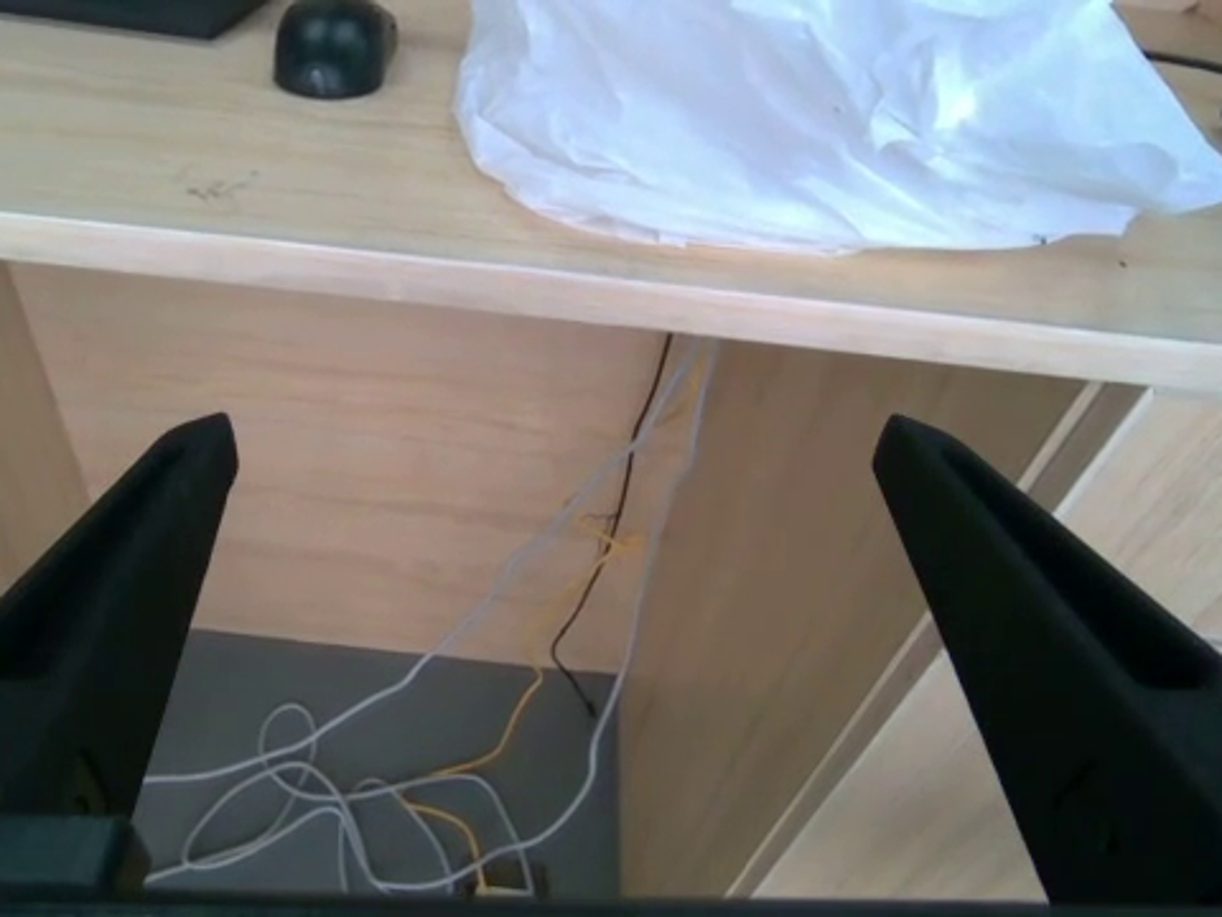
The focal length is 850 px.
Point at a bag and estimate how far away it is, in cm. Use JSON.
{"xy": [836, 103], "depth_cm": 25.0}
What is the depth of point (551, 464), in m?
0.96
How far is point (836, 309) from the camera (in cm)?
26.7
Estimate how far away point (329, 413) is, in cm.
93.8
